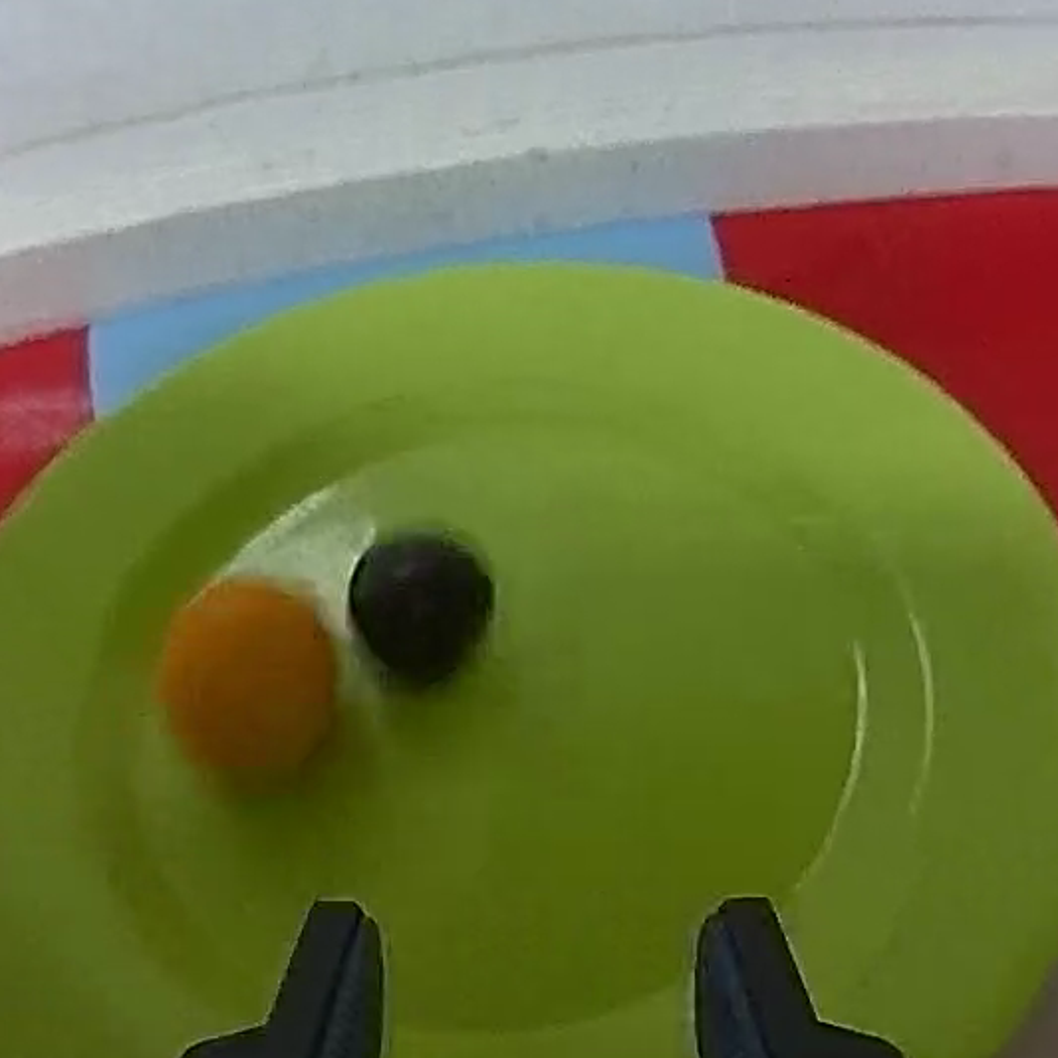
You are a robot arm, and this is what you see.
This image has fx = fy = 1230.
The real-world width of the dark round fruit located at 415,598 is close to 2.6 centimetres.
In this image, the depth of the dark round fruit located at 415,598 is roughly 21.8 centimetres.
